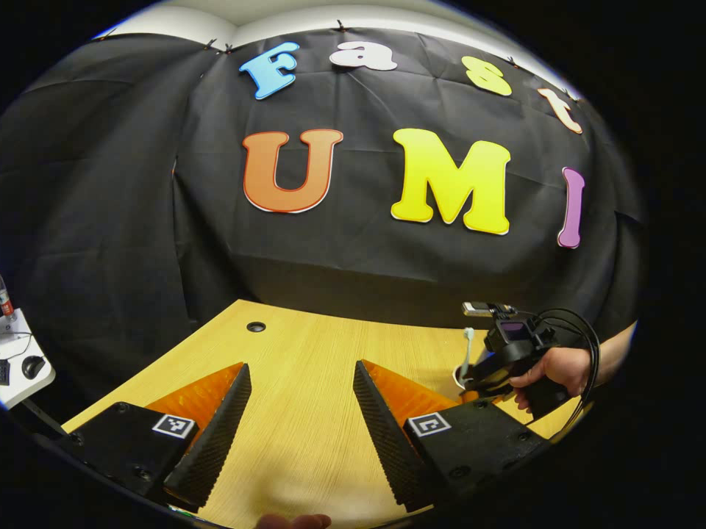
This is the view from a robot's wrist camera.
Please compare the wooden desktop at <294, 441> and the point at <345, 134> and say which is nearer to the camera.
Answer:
wooden desktop at <294, 441>
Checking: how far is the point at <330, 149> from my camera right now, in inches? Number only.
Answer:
22.1
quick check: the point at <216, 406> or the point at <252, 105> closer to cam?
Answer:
point at <216, 406>
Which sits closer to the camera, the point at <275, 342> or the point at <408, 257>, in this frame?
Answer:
point at <275, 342>
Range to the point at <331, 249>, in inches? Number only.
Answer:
24.1
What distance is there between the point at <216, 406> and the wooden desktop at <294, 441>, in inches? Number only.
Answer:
11.3
